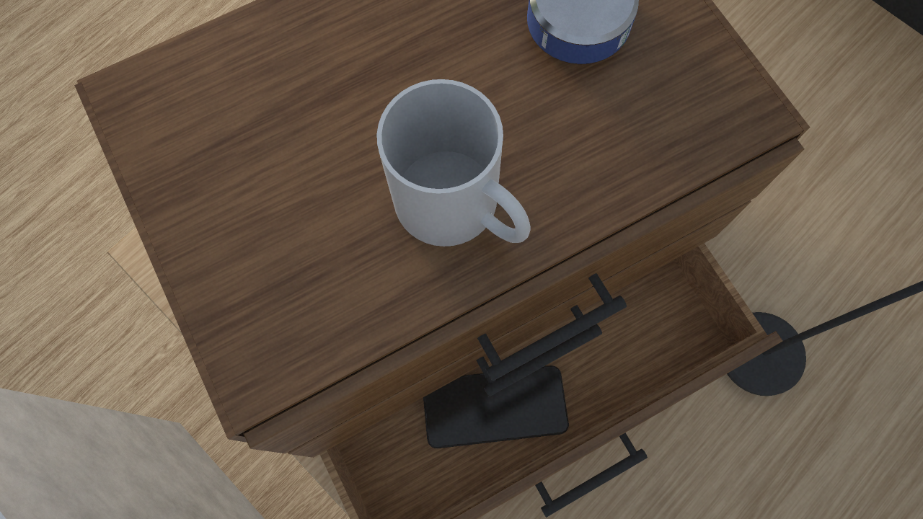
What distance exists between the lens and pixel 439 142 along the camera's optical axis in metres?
0.53

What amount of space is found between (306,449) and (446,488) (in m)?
0.22

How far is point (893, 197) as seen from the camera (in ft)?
3.32

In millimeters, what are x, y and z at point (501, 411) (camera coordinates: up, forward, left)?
(-173, 805, -45)

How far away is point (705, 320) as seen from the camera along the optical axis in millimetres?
842

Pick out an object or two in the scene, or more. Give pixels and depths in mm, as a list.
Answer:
- mug (444, 155): 545 mm

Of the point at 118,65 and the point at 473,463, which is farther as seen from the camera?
the point at 473,463

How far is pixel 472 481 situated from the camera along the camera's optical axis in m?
0.79

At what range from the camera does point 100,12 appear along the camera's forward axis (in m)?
2.06

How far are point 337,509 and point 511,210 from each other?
1.39 metres

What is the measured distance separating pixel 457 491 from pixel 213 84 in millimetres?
494

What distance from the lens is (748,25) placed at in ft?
3.61

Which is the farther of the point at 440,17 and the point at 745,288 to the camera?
the point at 745,288

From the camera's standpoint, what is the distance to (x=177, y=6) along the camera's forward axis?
6.775 ft

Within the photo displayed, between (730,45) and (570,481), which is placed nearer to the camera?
(730,45)

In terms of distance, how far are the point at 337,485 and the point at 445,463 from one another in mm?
135

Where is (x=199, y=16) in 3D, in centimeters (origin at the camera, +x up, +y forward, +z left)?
(70.4, 205.5, 75.9)

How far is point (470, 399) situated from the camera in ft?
2.66
